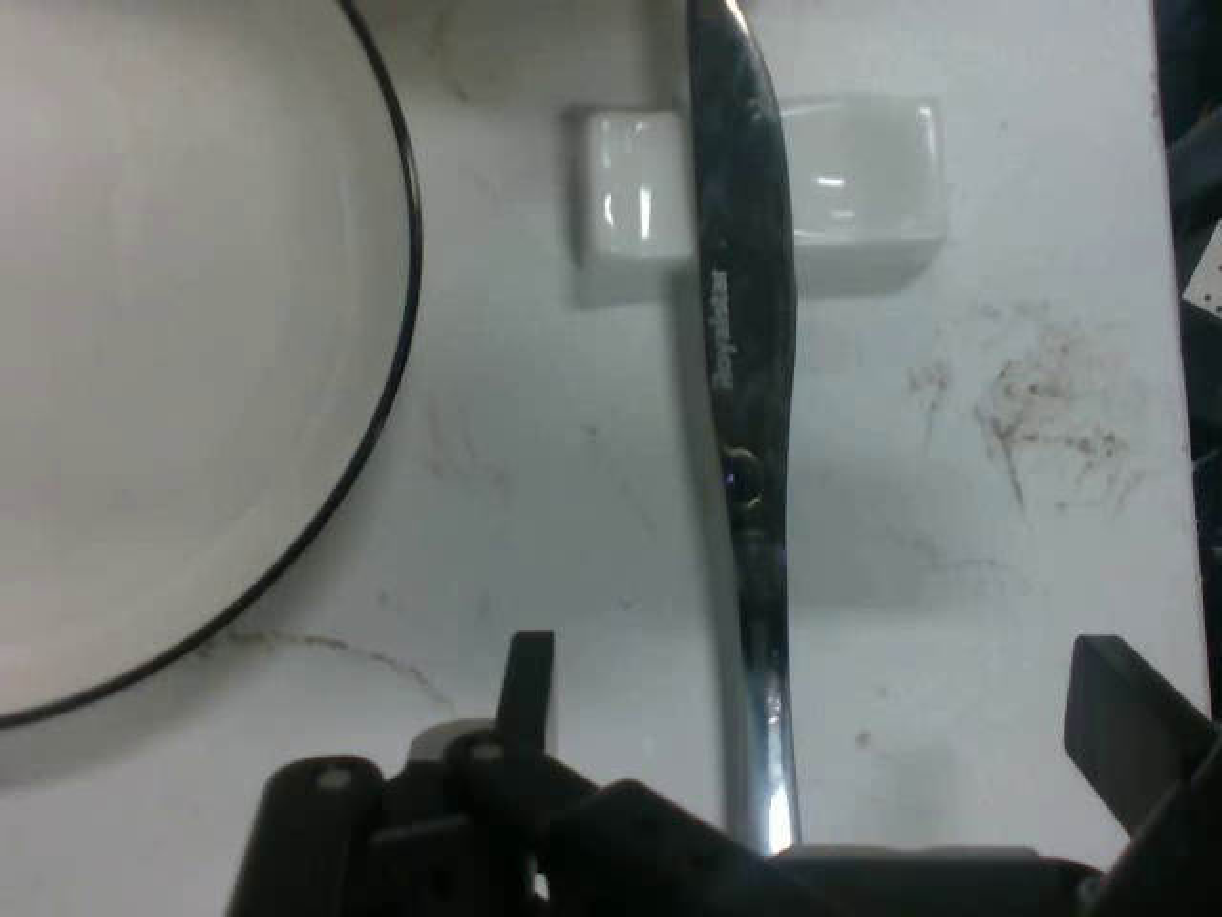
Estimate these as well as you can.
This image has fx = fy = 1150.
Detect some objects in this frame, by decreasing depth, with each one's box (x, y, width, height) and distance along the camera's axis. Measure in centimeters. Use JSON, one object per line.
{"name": "white plate", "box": [0, 0, 420, 722], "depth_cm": 23.6}
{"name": "silver butter knife", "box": [687, 0, 113, 852], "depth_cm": 22.4}

